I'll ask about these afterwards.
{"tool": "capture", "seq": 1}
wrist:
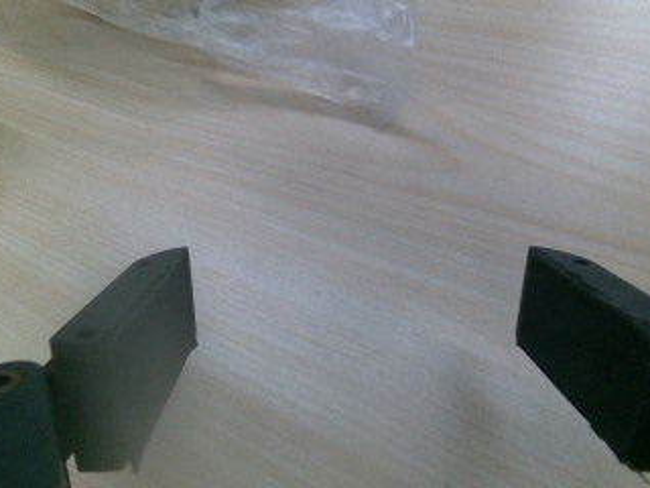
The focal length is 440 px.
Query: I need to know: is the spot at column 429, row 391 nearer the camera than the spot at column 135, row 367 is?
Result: no
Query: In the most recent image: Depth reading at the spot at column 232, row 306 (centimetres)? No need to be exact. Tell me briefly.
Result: It's roughly 14 cm from the lens.
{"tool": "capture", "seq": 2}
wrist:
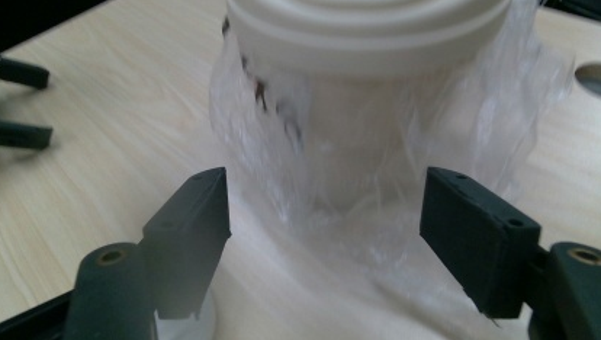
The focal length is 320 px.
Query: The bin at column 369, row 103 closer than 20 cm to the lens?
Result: yes
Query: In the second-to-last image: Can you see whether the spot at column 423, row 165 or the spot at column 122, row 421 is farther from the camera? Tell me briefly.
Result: The spot at column 423, row 165, I'd say.
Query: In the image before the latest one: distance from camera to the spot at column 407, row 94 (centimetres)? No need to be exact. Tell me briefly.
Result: Around 19 cm.
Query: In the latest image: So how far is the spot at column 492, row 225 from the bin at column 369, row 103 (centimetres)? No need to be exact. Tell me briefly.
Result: It's about 8 cm.
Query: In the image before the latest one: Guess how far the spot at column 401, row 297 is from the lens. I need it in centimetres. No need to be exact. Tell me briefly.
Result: Roughly 14 cm.
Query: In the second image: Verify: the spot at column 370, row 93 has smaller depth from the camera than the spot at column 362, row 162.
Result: yes
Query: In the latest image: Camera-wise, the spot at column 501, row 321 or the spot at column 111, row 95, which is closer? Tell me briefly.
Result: The spot at column 501, row 321 is the nearer one.
